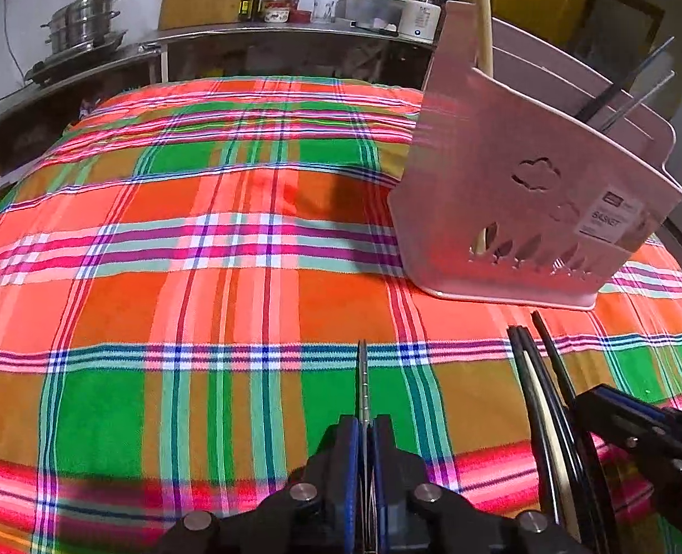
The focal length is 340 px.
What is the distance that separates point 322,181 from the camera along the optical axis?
21.6 centimetres

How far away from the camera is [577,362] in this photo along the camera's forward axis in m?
0.155

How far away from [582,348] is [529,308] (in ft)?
0.137

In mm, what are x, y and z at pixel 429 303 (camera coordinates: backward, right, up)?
(-167, 44, -13)

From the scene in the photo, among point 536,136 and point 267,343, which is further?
point 267,343

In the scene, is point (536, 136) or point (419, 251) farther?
point (419, 251)

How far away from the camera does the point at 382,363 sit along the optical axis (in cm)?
14.0

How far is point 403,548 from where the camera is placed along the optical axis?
0.182 feet

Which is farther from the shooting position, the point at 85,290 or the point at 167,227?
the point at 167,227

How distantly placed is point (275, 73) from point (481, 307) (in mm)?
1505

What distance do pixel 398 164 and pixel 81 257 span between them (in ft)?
0.718

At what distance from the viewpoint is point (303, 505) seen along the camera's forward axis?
0.068 metres

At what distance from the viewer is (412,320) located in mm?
156

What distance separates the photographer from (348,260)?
176mm

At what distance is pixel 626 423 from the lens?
0.328 feet

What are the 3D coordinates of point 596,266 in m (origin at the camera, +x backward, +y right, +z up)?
(-0.164, 0.152, 0.013)

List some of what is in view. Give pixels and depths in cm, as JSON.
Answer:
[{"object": "thin metal chopstick", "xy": [363, 382], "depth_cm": 13.0}, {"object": "plaid tablecloth", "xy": [177, 293], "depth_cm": 14.4}]

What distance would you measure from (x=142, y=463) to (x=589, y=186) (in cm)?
21.7
